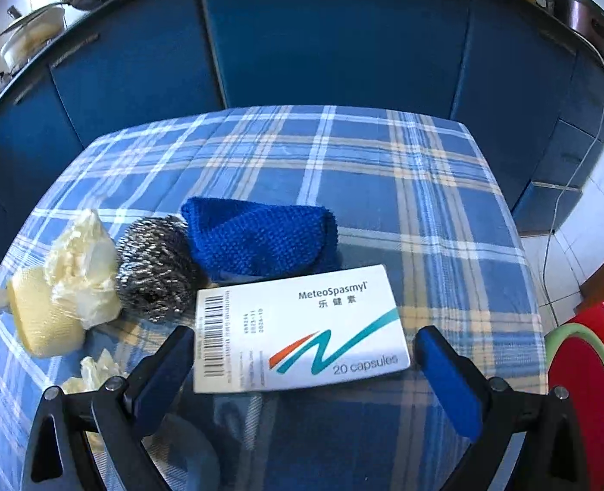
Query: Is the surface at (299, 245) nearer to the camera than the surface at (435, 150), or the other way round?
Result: the surface at (299, 245)
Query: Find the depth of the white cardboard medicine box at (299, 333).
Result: 101 millimetres
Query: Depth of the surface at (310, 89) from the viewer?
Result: 425 millimetres
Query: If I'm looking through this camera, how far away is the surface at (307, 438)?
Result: 92 millimetres
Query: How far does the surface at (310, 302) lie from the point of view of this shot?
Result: 107 millimetres
